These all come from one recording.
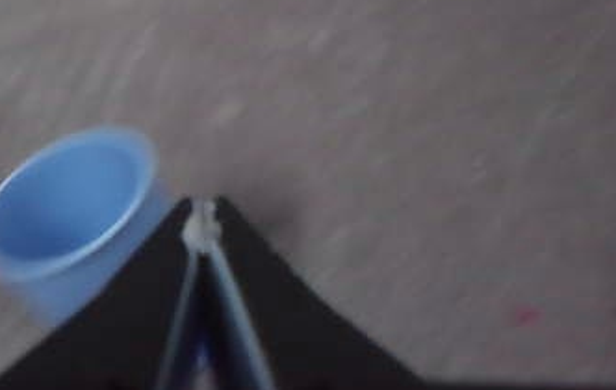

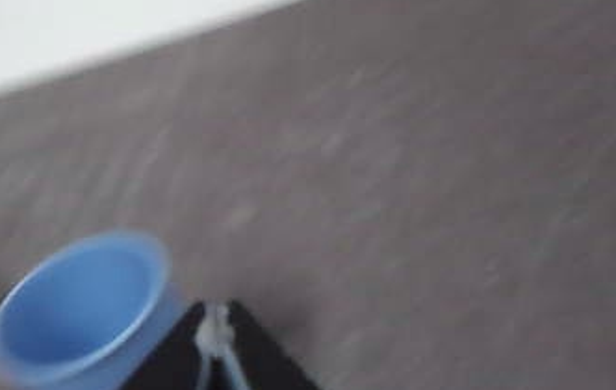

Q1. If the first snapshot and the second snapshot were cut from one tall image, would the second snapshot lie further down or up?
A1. up

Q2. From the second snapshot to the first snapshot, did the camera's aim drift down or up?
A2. down

